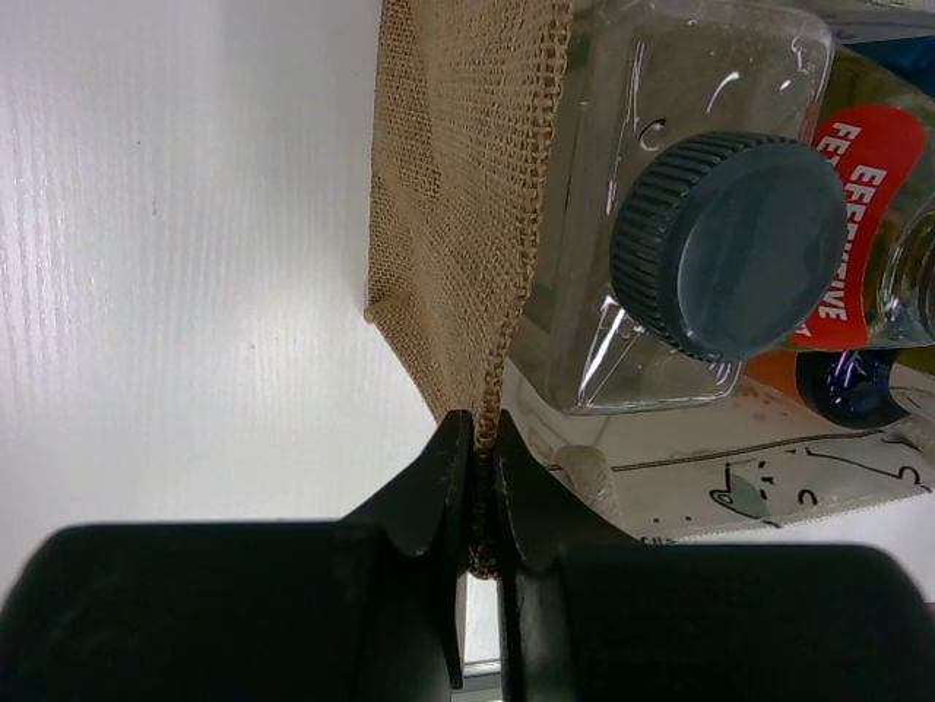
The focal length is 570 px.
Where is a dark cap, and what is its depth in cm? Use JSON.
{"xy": [728, 240], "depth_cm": 8.1}
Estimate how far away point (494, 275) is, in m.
0.11
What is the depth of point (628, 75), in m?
0.09
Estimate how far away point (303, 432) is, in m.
0.28
